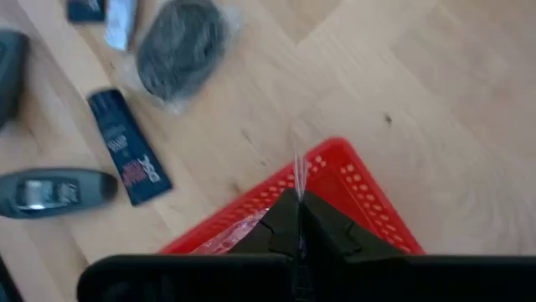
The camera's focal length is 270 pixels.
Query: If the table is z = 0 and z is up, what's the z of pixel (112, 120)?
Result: It's 24 mm up.
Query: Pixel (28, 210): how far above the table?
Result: Its height is 36 mm.
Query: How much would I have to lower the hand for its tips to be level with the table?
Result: I'd estimate 106 mm.
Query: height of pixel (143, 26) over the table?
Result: It's 0 mm up.
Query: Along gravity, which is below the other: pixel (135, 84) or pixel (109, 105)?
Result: It's pixel (135, 84).
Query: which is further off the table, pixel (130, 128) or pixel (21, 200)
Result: Pixel (21, 200) is higher.
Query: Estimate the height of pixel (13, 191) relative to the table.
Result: It's 42 mm up.
